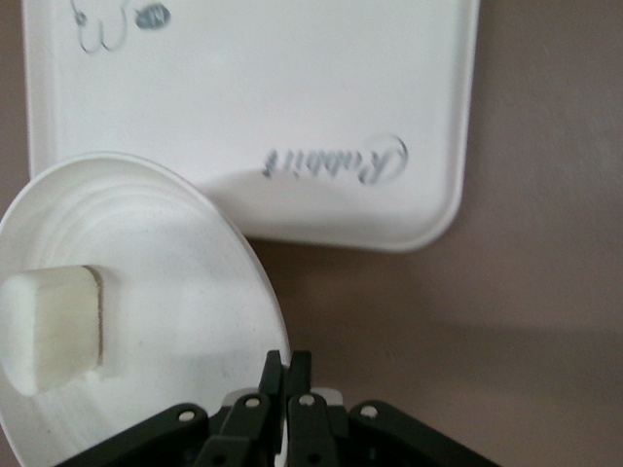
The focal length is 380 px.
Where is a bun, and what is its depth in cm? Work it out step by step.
Location: (49, 326)
Edges: (50, 268), (50, 390)
Apparent size = 390 − 268 = 122 px
Actual size ≈ 5.8 cm
Depth = focal length × actual size ÷ apparent size = 380 × 5.8 ÷ 122 = 18.1 cm
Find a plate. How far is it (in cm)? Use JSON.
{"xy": [165, 292], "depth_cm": 18.5}
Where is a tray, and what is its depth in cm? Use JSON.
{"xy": [252, 88], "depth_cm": 22.7}
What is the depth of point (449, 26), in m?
0.19
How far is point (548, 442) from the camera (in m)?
0.20
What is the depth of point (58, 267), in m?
0.19
